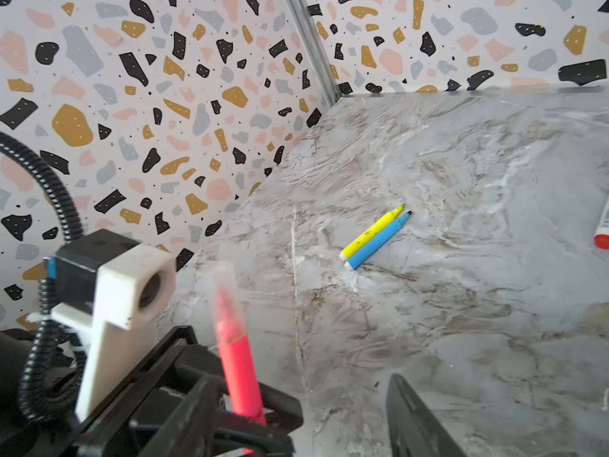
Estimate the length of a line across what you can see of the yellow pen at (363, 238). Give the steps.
Real size ≈ 12.4 cm
Opposite edges: (340, 258), (404, 204)
Size in pixels = √((404 - 340)² + (258 - 204)²) = 84 px
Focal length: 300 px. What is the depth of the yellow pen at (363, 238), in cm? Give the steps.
Distance from the camera = focal length × real size / size in pixels = 300 × 12.4 / 84 = 44.3 cm
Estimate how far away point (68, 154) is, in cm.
53.2
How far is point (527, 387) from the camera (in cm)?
26.2
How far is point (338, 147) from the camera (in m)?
0.650
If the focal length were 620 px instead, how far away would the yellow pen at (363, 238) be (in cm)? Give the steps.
Distance from the camera = focal length × real size / size in pixels = 620 × 12.4 / 84 = 91.5 cm
